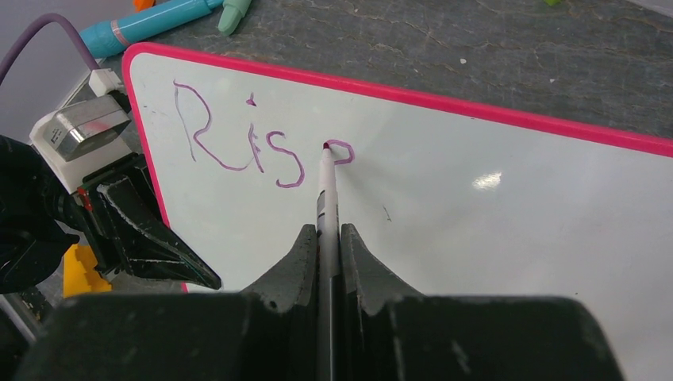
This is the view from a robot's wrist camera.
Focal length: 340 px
How far does the camera sit from the surface at (312, 148)?
=> 19.2 centimetres
Checking: how far is the whiteboard at (492, 238) from my camera right now?
=> 17.3 centimetres
Camera distance of the white marker at (325, 190)?
=> 15.6 centimetres
Estimate the distance between the camera and the surface at (41, 83).
=> 52.6 centimetres
What distance is the surface at (149, 359) from the camera at?
=> 3.0 centimetres
